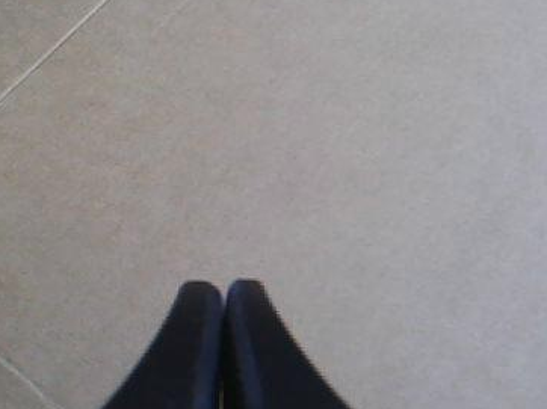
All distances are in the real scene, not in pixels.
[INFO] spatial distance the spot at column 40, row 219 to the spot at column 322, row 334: 10.2 cm
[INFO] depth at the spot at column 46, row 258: 24.7 cm
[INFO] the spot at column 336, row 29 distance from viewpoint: 29.0 cm
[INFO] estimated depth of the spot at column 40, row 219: 25.3 cm
